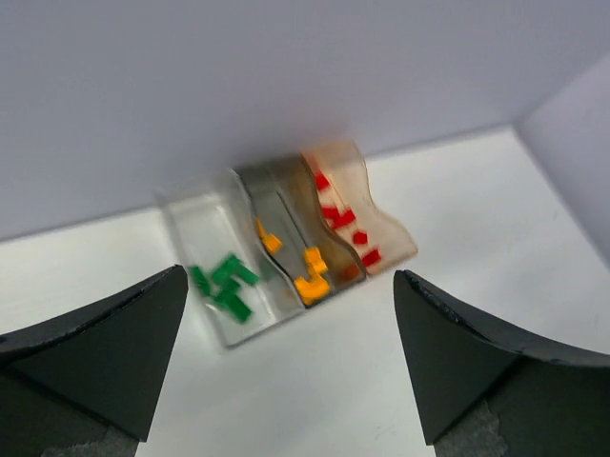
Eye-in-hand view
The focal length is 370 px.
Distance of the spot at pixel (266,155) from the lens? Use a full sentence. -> The camera sees the spot at pixel (266,155) at a depth of 16.3in.
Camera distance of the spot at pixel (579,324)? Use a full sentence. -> In camera coordinates, the spot at pixel (579,324) has a depth of 22.4in.
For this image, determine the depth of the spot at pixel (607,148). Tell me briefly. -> The scene depth at the spot at pixel (607,148) is 25.5in.
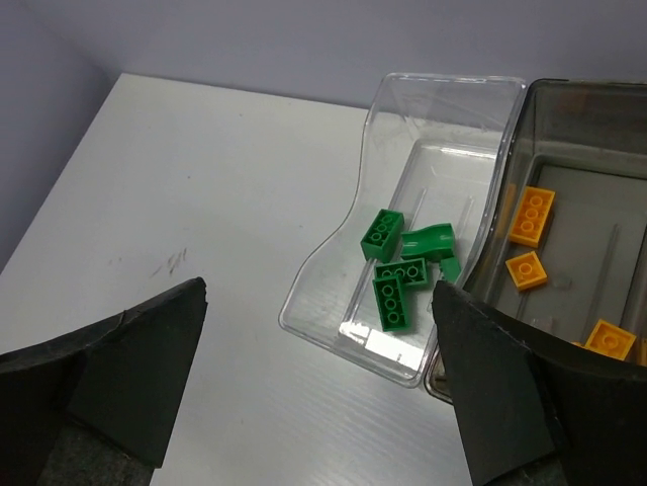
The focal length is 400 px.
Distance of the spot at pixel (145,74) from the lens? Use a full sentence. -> The camera sees the spot at pixel (145,74) at a depth of 18.4in.
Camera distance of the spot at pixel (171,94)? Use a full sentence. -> In camera coordinates, the spot at pixel (171,94) has a depth of 17.1in.
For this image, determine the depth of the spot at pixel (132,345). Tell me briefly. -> The scene depth at the spot at pixel (132,345) is 3.8in.
